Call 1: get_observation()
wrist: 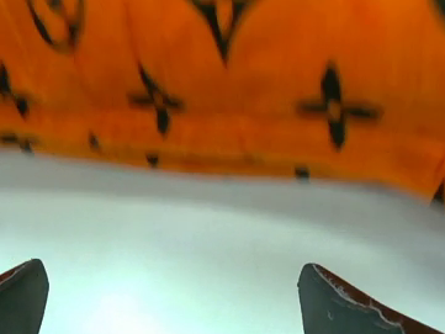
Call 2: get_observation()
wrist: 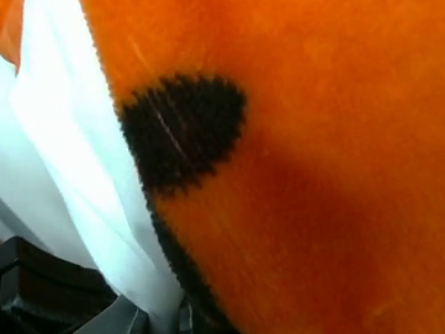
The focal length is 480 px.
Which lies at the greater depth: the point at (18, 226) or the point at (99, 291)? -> the point at (18, 226)
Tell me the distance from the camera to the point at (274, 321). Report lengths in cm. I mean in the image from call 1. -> 38.8cm
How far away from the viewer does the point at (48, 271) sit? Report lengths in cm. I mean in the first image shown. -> 48.5cm
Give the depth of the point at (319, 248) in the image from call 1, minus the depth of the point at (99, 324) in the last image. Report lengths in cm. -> 31.6cm
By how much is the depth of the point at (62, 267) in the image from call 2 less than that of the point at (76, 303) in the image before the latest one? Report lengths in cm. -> 20.5cm
